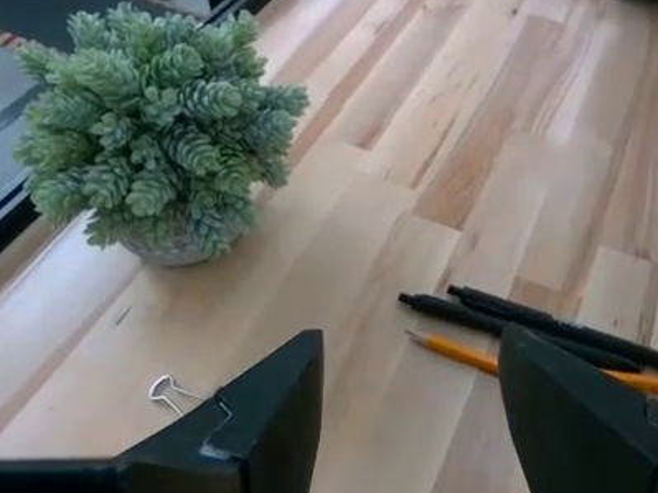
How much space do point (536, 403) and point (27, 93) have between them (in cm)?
218.8

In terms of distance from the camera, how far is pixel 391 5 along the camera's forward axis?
1.754ft

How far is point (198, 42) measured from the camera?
0.280 meters

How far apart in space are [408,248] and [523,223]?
0.084 metres

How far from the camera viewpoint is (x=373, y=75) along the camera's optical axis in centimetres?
47.1

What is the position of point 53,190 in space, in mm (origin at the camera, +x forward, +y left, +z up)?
(271, 133, 27)

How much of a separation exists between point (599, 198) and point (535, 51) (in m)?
0.180

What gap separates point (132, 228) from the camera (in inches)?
11.35

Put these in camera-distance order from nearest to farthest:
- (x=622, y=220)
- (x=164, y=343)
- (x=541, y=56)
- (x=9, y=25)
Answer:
(x=164, y=343) → (x=622, y=220) → (x=541, y=56) → (x=9, y=25)

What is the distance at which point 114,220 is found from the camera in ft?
0.915

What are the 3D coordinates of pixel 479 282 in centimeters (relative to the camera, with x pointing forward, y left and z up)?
(33.5, -9.6, -2.3)

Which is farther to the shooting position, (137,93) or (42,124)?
(42,124)

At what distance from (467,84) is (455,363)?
26.0 centimetres

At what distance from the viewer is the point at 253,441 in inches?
2.52

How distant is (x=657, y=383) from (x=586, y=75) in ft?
0.949

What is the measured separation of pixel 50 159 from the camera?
10.93 inches

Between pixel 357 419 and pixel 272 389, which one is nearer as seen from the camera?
pixel 272 389

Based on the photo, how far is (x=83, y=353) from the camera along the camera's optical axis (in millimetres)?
325

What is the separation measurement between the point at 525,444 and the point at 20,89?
7.273 feet

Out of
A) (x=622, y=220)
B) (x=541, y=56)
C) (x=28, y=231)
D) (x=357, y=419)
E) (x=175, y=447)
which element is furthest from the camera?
(x=541, y=56)

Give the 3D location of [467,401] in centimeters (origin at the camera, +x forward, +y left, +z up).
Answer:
(28.9, -7.7, -8.6)

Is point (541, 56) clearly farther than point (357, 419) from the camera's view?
Yes

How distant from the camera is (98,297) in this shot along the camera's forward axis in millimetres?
348
